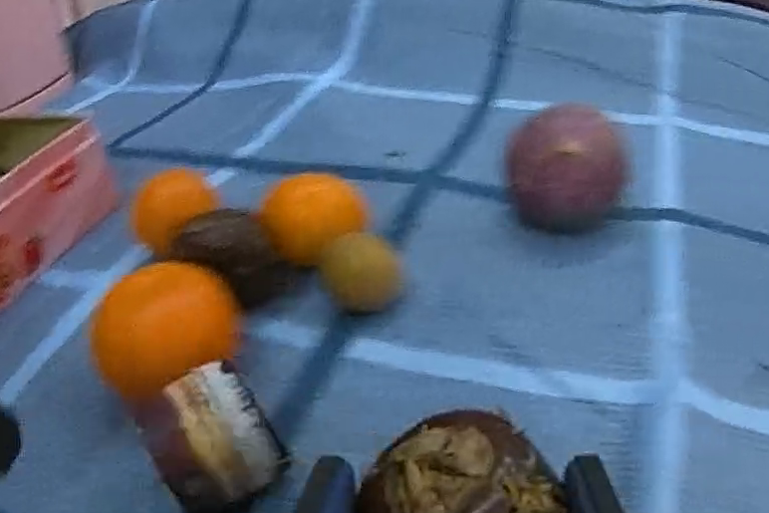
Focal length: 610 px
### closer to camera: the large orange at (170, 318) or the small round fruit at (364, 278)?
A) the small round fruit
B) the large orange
B

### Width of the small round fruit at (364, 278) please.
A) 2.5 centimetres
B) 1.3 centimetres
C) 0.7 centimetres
A

